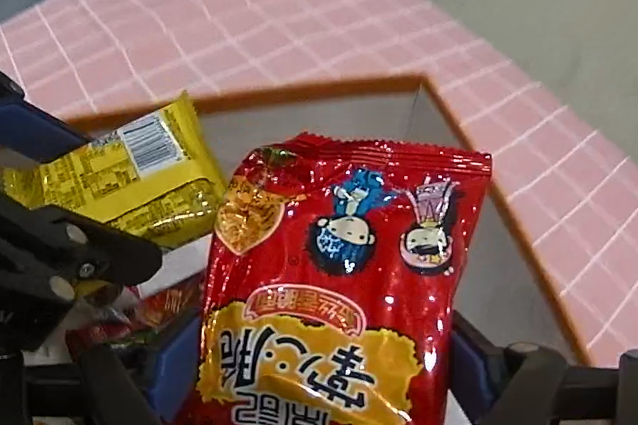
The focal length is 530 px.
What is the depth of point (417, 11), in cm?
50.5
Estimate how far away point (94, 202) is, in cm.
17.4
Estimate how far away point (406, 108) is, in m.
0.274
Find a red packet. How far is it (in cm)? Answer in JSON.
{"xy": [340, 246], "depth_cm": 12.9}
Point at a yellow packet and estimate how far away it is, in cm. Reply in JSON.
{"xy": [150, 178], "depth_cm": 18.0}
